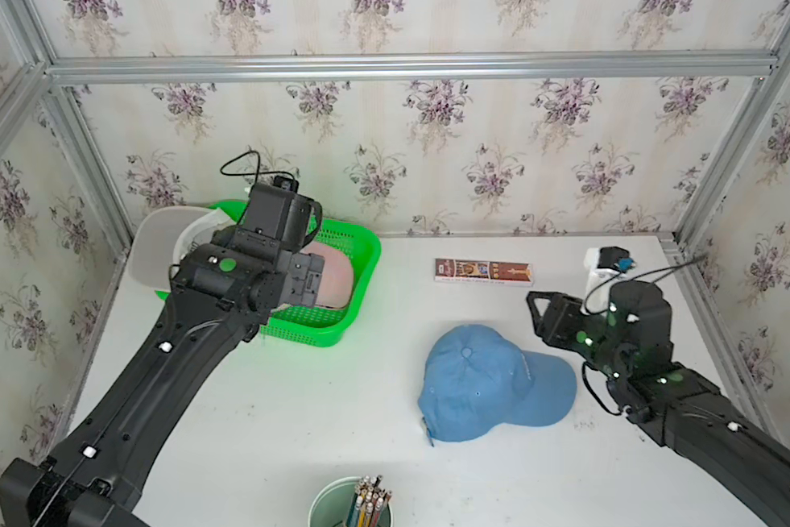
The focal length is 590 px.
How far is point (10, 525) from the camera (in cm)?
43.1
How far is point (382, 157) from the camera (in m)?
1.135
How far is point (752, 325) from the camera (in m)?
1.080
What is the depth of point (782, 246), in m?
1.014
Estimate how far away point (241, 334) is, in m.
0.540
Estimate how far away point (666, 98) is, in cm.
105.1
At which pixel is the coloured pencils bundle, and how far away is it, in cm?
(372, 496), 69.9 cm
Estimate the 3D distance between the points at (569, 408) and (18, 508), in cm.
78.3
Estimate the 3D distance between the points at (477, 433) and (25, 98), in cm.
84.4
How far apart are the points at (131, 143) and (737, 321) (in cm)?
118.8
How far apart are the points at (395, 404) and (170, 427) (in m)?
0.534
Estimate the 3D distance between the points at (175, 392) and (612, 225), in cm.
105.1
